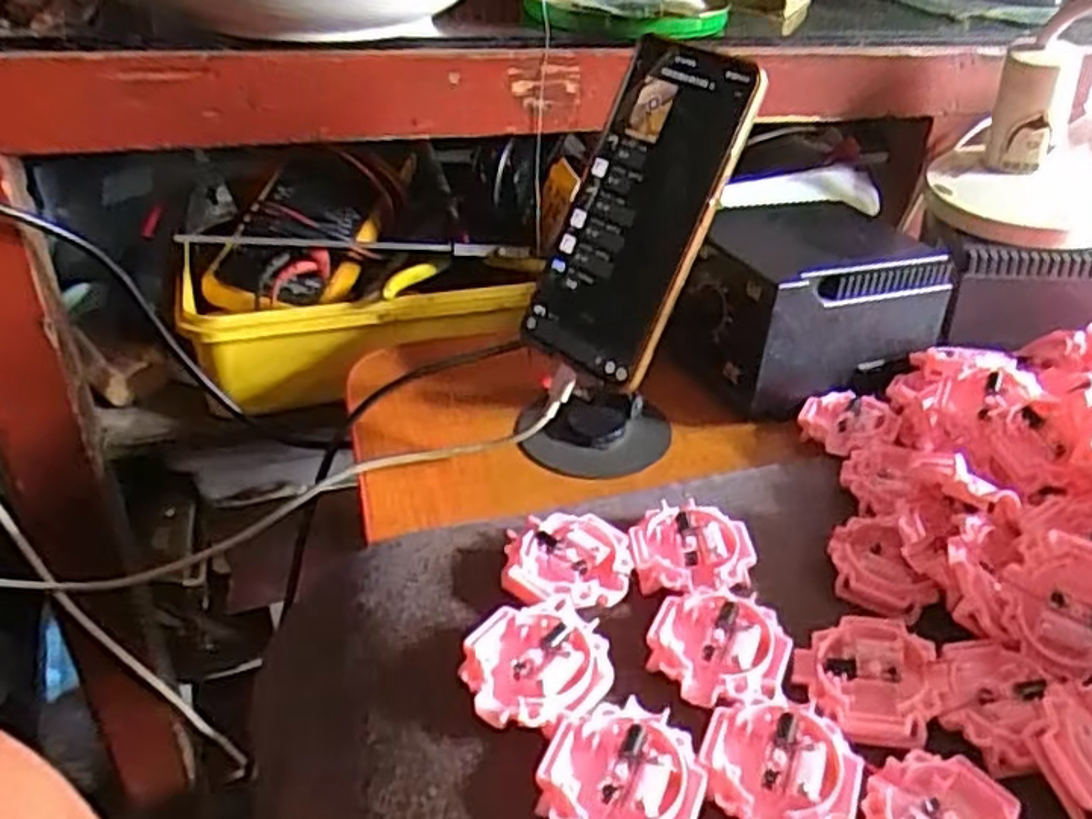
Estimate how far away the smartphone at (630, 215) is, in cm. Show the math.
Edges: (710, 49), (574, 370)
Actual size across the line of sight ~ 16.9 cm
Size in the image = sqrt((710 - 574)**2 + (370 - 49)**2) = 349 px
Focal length ~ 890 px
Distance = focal length * actual size / size in the image = 890 * 16.9 / 349 = 43.1 cm
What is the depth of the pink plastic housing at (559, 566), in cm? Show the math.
Edges: (503, 565), (634, 565)
Actual size across the line of sight ~ 5.5 cm
Size in the image = 634 - 503 = 131 px
Distance = focal length * actual size / size in the image = 890 * 5.5 / 131 = 37.4 cm
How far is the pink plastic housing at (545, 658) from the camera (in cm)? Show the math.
Edges: (458, 672), (614, 672)
Actual size across the line of sight ~ 5.8 cm
Size in the image = 614 - 458 = 156 px
Distance = focal length * actual size / size in the image = 890 * 5.8 / 156 = 33.1 cm
